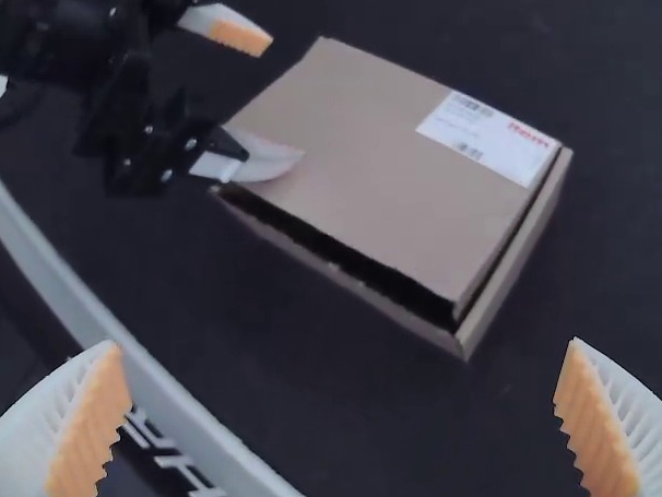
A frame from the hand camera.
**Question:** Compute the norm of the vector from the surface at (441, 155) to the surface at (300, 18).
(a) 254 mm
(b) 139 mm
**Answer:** (a)

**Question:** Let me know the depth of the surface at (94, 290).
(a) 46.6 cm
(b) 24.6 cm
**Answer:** (a)

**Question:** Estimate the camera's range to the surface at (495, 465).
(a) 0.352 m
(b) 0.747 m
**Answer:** (a)

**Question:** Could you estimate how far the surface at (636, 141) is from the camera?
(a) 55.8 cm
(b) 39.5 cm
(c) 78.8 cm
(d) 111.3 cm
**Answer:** (b)

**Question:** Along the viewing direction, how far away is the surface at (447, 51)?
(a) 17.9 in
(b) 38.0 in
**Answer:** (a)

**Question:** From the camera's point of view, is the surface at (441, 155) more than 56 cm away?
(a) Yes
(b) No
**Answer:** (b)

